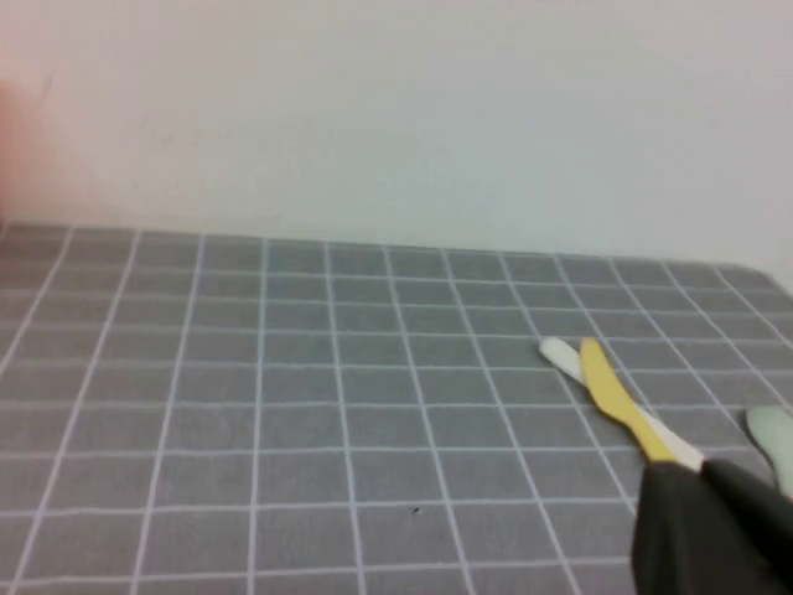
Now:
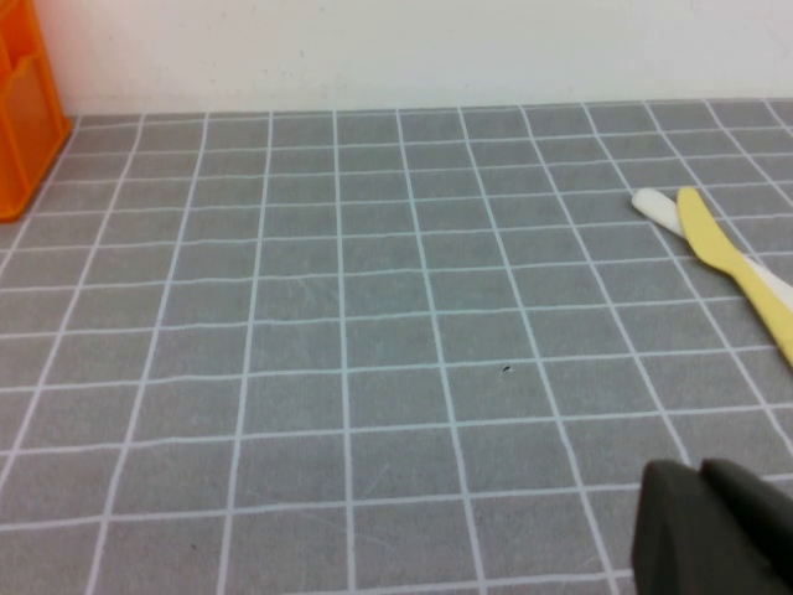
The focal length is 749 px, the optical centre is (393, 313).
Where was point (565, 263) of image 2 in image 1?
[476, 404]
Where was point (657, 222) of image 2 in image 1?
[562, 370]
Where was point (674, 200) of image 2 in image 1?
[578, 349]
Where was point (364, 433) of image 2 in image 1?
[269, 576]
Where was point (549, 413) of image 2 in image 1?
[456, 559]
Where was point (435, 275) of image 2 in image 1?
[351, 410]
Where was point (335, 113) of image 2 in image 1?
[266, 240]
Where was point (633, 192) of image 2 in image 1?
[541, 339]
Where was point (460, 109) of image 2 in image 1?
[386, 247]
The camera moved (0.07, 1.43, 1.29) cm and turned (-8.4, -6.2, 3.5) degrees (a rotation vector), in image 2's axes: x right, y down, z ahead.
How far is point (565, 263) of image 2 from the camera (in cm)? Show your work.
Match in image 1: (476, 404)
Lens distortion: small
Corrected for the turn = (476, 404) rotated by (8.4, 6.2, -3.5) degrees = (561, 287)
Disparity in y = 287 − 263 = 24 px
Pixels from centre = 287 − 313 = -26 px
Depth = (focal length × move down − pixels from centre × move ahead) / disparity = (749 × 1.43 − (-26) × 1.29) / 24 = (1071.07 − (-33.54)) / 24 = 1104.61 / 24 = 46.0 cm
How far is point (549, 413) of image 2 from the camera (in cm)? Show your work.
Match in image 1: (456, 559)
Lens distortion: small
Corrected for the turn = (456, 559) rotated by (8.4, 6.2, -3.5) degrees = (546, 438)
Disparity in y = 438 − 413 = 25 px
Pixels from centre = 438 − 313 = 125 px
Depth = (focal length × move down − pixels from centre × move ahead) / disparity = (749 × 1.43 − 125 × 1.29) / 25 = (1071.07 − 161.25) / 25 = 909.82 / 25 = 36.4 cm
